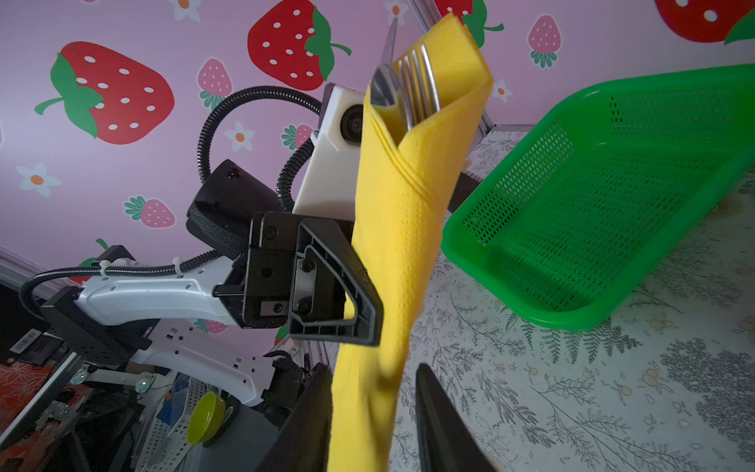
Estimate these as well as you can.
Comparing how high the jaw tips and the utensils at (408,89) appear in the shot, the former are lower.
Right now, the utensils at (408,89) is 9.8 cm from the gripper tips.
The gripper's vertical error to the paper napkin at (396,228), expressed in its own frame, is 4.6 cm up.
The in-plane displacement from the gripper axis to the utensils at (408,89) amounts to 1.4 cm right and 8.7 cm up.
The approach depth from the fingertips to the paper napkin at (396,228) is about 2.2 cm.
